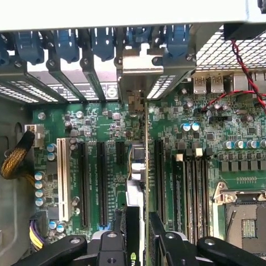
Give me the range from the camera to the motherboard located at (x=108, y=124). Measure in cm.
23.7 centimeters

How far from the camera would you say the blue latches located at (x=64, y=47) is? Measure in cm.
11.5 centimeters

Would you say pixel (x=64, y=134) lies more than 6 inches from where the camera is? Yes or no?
yes

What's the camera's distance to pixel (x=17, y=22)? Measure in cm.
8.6 centimeters

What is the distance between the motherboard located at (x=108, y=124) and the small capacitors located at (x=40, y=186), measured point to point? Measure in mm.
97 millimeters

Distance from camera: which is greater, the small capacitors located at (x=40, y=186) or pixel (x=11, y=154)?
the small capacitors located at (x=40, y=186)

